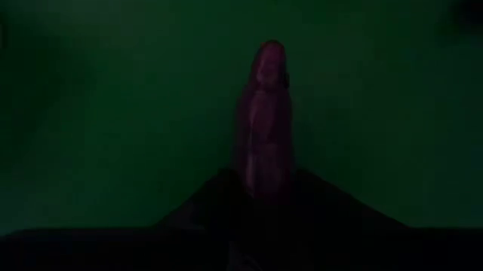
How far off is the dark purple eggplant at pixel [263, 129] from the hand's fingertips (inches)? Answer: 1.0 inches.
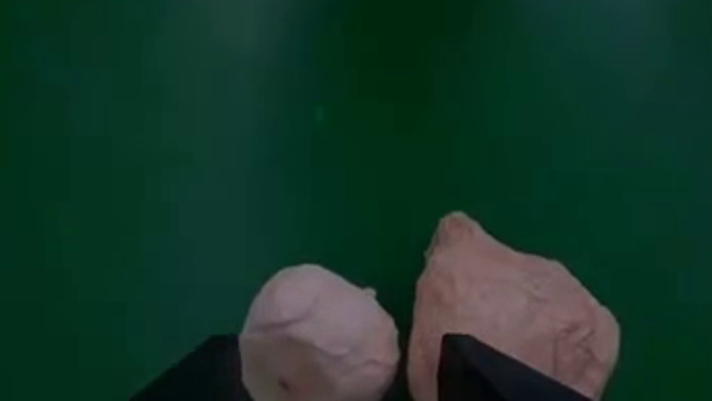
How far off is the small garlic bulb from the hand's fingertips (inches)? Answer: 0.9 inches.
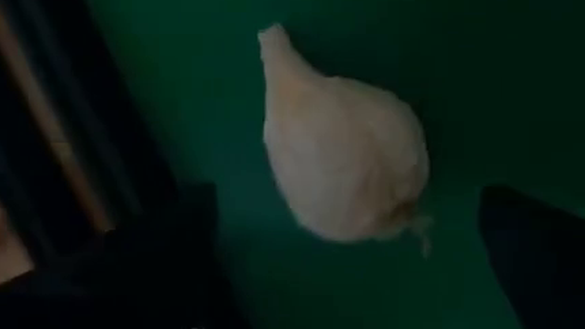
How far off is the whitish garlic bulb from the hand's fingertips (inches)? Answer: 0.7 inches.
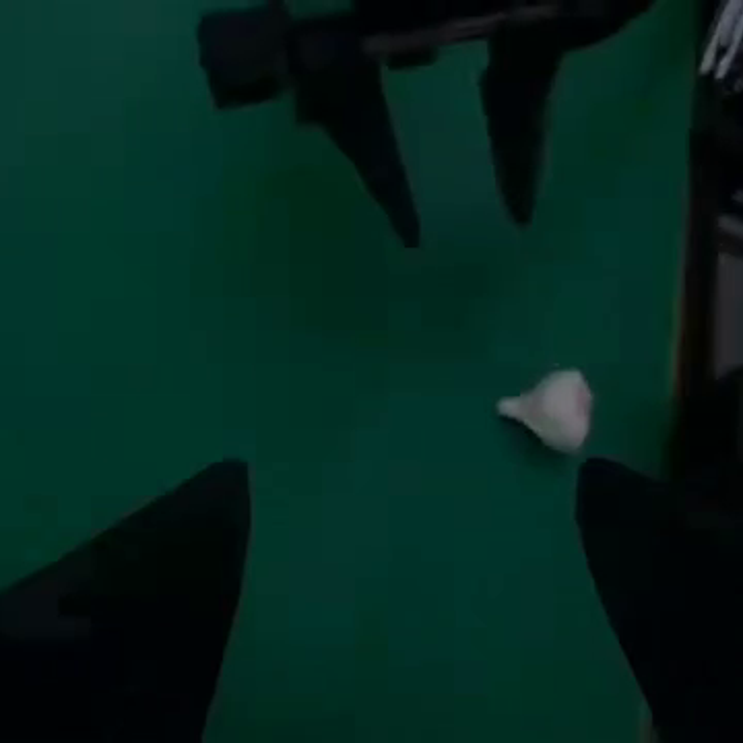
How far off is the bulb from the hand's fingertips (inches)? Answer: 8.3 inches.
